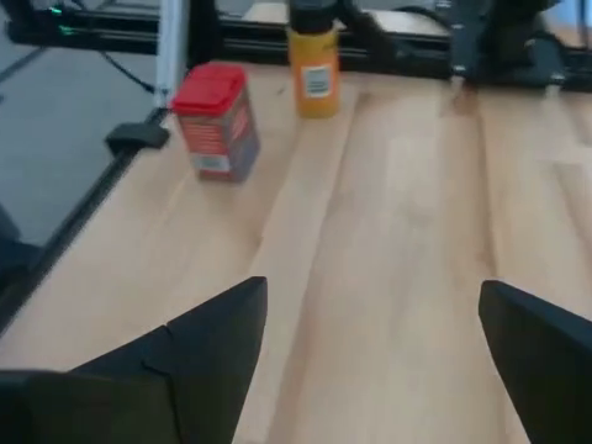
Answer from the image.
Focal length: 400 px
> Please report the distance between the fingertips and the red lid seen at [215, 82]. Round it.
28 centimeters from the fingertips.
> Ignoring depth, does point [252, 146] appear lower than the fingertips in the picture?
No.
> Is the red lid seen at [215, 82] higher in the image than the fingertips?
Yes.
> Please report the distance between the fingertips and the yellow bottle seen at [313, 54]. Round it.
32 centimeters from the fingertips.
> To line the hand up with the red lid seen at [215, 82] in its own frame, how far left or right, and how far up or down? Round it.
You'd move 12 centimeters left and 5 centimeters up.
